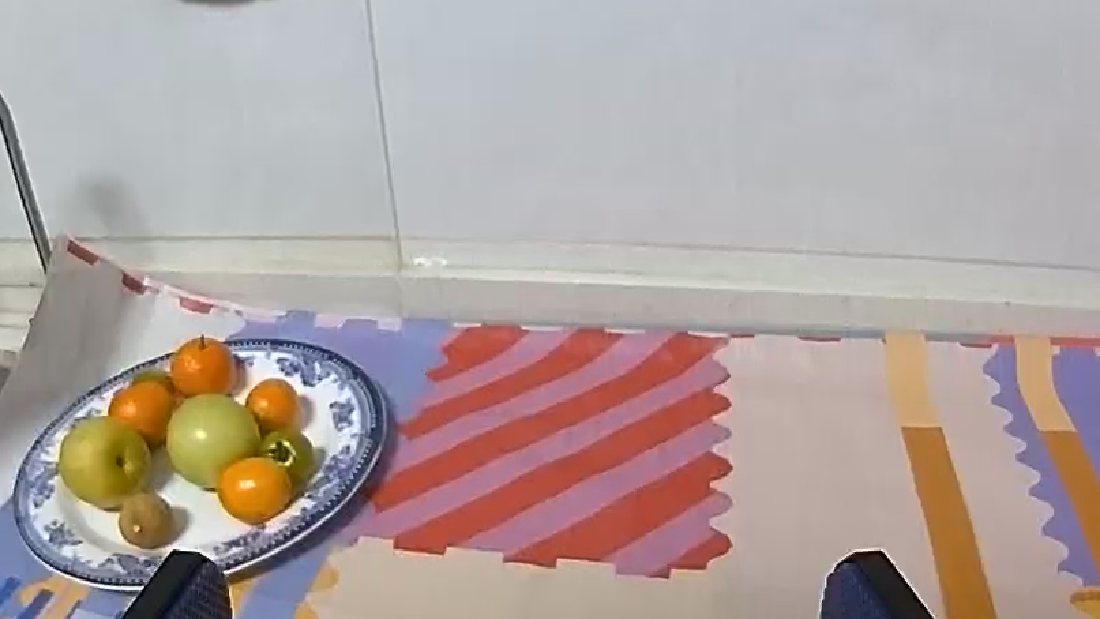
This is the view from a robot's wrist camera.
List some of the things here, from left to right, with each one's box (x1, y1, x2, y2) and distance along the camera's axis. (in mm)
blue and white plate: [12, 339, 390, 589]; 465 mm
green apple: [57, 416, 150, 510]; 390 mm
orange fruit: [108, 376, 179, 446]; 443 mm
green apple: [165, 394, 260, 489]; 403 mm
orange fruit: [169, 337, 234, 398]; 479 mm
orange fruit: [217, 457, 294, 525]; 387 mm
orange fruit: [244, 379, 299, 431]; 451 mm

